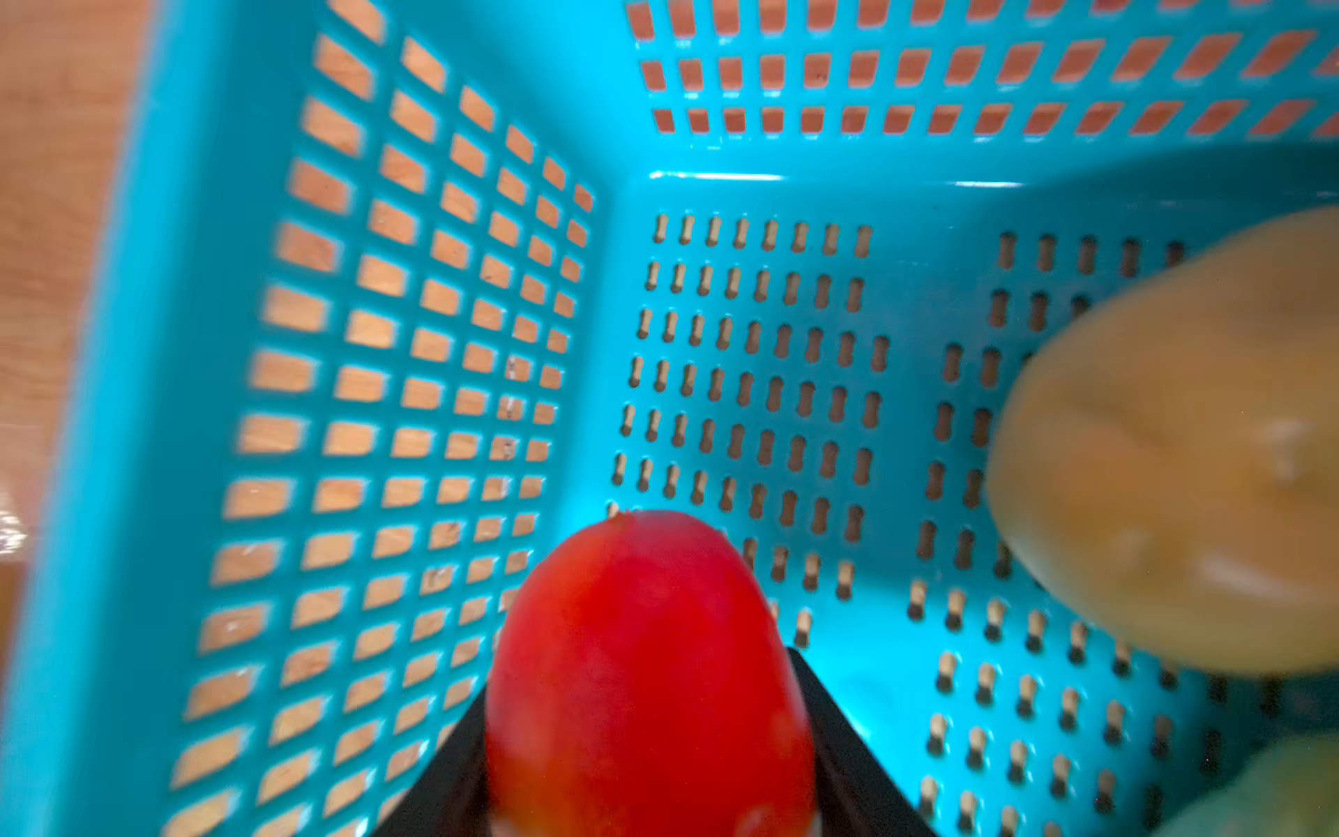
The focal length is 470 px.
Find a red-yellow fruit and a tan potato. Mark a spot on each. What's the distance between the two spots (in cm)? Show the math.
Red-yellow fruit: at (648, 722), depth ≈ 6.1 cm
Tan potato: at (1164, 472), depth ≈ 7.7 cm
Gap in the image plane ≈ 8.9 cm
Depth gap = 7.7 - 6.1 = 1.6 cm
Distance = √(gap in the image plane² + depth gap²) = √(8.9² + 1.6²) = 9.0 cm
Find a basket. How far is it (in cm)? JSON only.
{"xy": [527, 266], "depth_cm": 13.1}
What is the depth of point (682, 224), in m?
0.154
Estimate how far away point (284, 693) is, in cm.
9.1
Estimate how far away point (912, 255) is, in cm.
13.3
